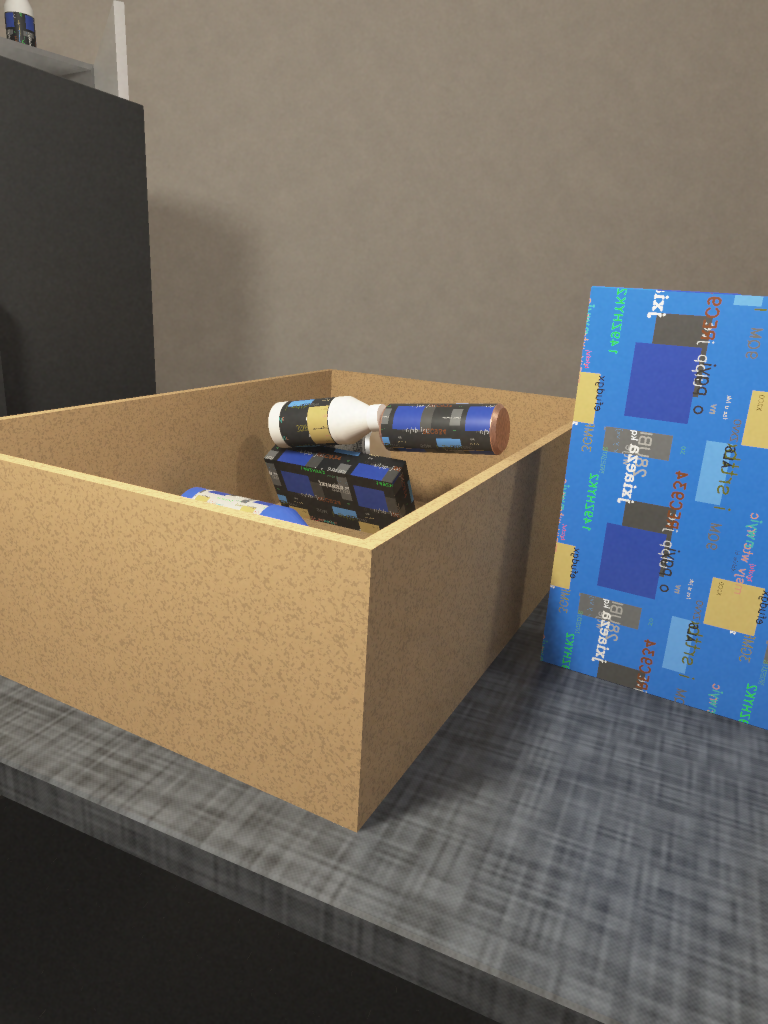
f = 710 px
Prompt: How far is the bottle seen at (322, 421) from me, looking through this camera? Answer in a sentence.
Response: The bottle seen at (322, 421) sits about 31.3 in away.

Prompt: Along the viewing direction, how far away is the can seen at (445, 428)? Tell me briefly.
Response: Estimated at 29.1 in.

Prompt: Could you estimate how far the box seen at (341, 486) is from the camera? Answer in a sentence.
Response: It's about 32.6 in away.

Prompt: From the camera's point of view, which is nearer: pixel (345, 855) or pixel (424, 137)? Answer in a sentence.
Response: Pixel (345, 855) is the nearer one.

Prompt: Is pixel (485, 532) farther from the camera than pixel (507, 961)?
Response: yes

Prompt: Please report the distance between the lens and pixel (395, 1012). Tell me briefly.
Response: Estimated at 43.5 in.

